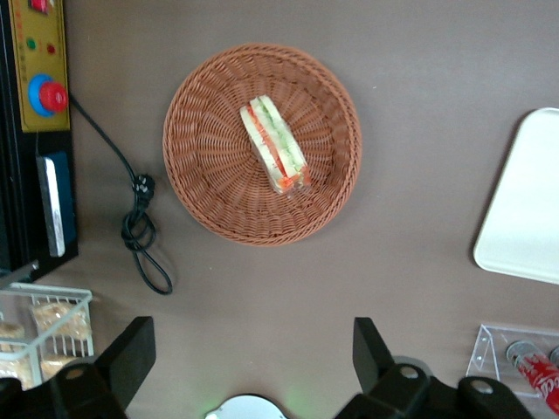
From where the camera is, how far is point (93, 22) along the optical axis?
0.51 meters

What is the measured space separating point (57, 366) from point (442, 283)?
0.75 metres

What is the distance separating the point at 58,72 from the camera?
506 mm

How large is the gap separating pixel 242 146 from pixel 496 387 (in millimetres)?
481

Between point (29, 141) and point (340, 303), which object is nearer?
point (29, 141)

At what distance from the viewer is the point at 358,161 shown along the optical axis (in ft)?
1.60

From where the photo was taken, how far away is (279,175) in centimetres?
43.5

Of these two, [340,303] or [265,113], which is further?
[340,303]

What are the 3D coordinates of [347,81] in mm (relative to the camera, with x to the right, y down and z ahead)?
(98, -200, 509)

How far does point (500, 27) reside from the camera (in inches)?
18.65

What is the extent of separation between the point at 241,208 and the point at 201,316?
0.24 meters

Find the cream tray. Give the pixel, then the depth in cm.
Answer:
[524,209], 53.7 cm

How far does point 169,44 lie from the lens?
1.684ft

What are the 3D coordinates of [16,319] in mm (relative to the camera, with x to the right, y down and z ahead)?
(-535, 213, 678)

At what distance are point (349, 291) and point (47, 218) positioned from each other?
0.50 meters

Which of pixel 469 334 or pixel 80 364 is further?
pixel 469 334

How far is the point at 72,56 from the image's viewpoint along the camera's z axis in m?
0.53

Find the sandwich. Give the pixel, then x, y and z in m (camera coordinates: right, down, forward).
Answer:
(274, 144), at (-0.010, -0.092, 0.450)

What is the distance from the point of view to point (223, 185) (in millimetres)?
557

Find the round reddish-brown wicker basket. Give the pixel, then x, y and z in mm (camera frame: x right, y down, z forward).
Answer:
(210, 174), at (-117, -65, 554)
